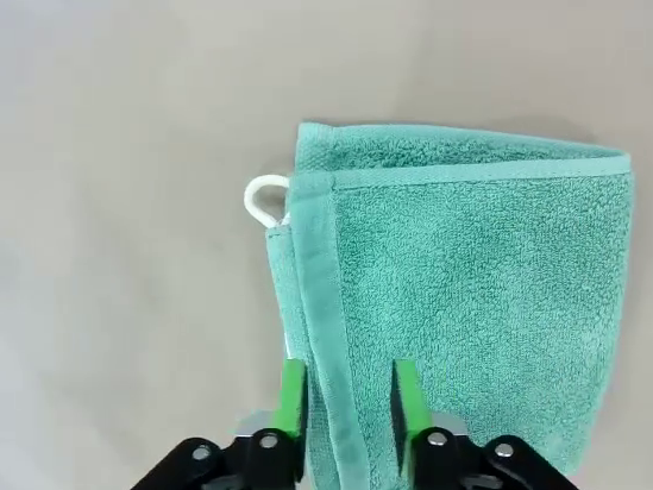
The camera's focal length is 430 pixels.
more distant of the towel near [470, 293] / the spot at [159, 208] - The spot at [159, 208].
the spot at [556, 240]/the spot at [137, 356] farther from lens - The spot at [137, 356].
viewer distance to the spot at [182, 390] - 10in.
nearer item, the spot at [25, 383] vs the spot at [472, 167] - The spot at [472, 167].
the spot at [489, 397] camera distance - 8in.
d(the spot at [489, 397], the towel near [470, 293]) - 2in.
